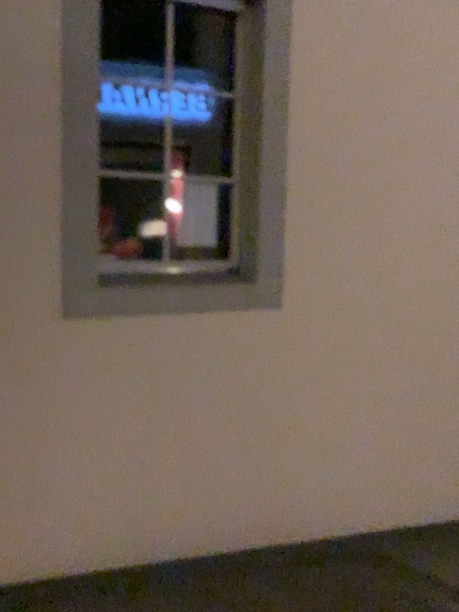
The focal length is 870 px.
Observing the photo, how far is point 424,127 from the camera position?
4.39 metres

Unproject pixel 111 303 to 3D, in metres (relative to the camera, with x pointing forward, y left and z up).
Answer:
(3.50, 0.48, 0.01)

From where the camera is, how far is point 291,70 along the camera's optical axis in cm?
391

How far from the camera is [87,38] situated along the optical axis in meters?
3.33

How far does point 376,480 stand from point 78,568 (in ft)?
5.34

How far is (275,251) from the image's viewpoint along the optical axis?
12.9 ft

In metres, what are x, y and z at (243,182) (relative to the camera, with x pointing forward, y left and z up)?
(3.94, -0.06, 0.56)

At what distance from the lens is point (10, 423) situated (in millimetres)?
3319

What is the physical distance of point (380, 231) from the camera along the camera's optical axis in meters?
4.29

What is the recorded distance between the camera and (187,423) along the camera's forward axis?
3.77 metres

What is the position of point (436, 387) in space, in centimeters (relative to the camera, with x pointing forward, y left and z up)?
(462, -110, -43)

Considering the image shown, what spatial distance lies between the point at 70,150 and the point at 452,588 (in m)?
2.61

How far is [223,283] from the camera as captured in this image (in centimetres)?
383

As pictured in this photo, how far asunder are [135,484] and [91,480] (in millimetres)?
212

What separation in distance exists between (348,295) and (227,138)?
968mm

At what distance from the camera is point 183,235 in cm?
381
